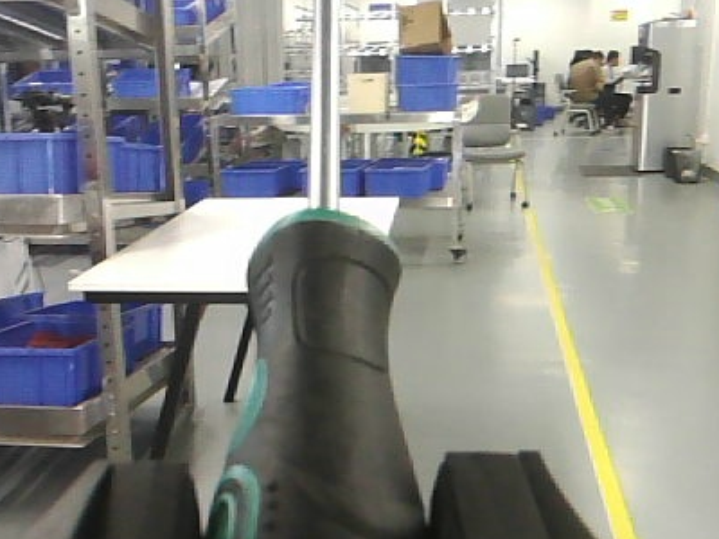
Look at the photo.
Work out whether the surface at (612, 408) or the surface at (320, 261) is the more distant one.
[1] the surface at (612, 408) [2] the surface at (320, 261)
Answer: [1] the surface at (612, 408)
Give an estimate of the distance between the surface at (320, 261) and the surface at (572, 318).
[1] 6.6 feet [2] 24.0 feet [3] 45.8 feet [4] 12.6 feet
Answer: [4] 12.6 feet
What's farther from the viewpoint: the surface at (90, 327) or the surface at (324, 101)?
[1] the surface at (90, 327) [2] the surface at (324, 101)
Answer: [1] the surface at (90, 327)
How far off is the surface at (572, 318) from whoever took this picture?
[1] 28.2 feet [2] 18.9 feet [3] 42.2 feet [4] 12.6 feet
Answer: [4] 12.6 feet
